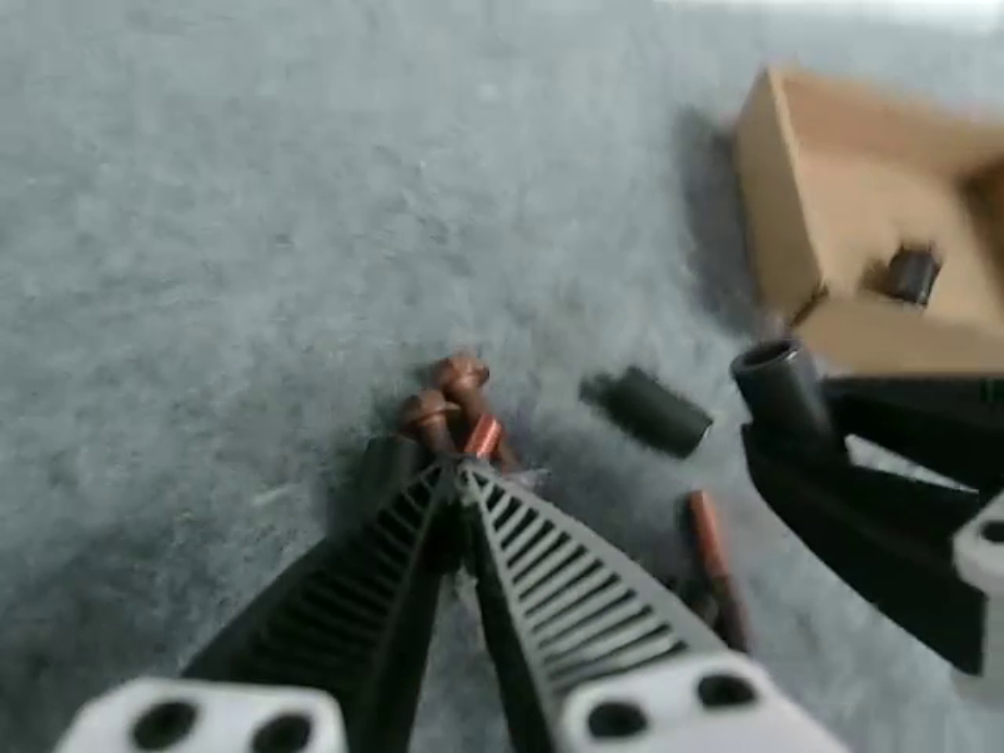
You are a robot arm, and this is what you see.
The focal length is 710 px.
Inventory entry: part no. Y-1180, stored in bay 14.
<question>How wide must the gripper open to fit around the spare sleeve near (658, 411)?</question>
<answer>0.8 in</answer>
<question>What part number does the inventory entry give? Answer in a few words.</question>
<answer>Part no. Y-1180.</answer>
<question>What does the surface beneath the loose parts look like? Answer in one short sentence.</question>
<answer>It is a mottled grey surface.</answer>
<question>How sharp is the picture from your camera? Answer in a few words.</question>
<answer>Somewhat blurry overall.</answer>
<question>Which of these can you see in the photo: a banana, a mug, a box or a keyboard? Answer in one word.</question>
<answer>Box</answer>
<question>What is the maximum extent of the spare sleeve near (658, 411)?</question>
<answer>1.5 in</answer>
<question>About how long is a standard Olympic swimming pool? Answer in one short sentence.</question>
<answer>An Olympic swimming pool is 50 metres long.</answer>
